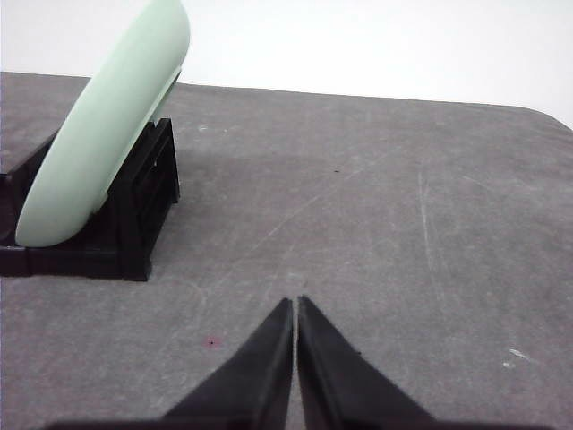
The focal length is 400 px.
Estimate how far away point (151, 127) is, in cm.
31.7
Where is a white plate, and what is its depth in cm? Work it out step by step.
Pixel: (122, 98)
Opposite edges: (73, 107), (134, 142)
Size in pixels = sqrt((134 - 73)^2 + (142 - 107)^2) = 70 px
True size ≈ 3.8 cm
Depth = focal length * true size / size in pixels = 400 * 3.8 / 70 = 21.7 cm
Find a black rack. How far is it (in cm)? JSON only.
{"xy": [114, 245], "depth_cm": 28.2}
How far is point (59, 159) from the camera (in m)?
0.201
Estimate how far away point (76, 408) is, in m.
0.210
